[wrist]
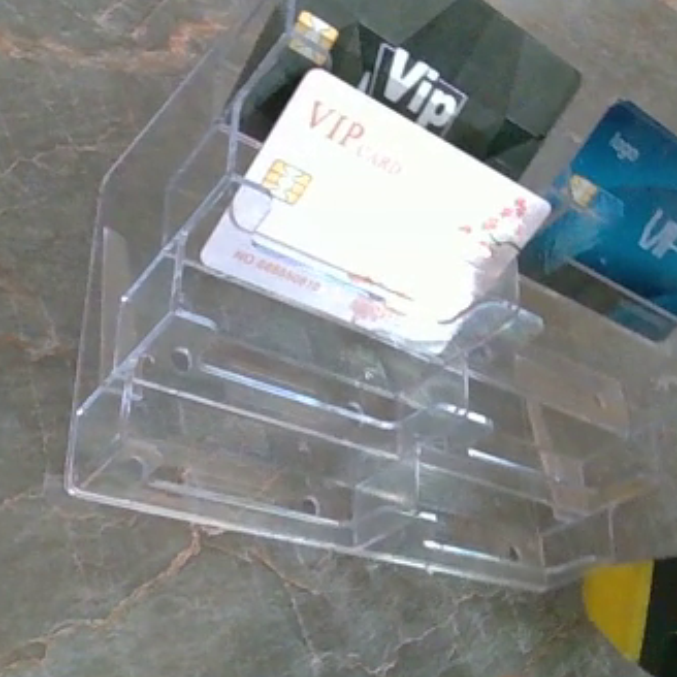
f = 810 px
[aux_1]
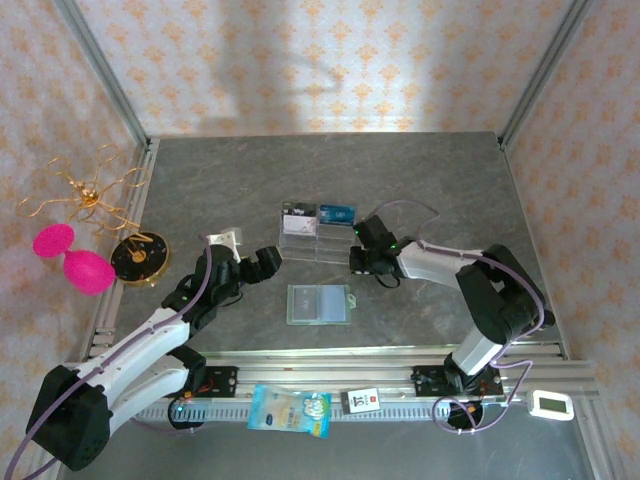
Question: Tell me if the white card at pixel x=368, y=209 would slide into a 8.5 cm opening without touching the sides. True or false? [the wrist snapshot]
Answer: true

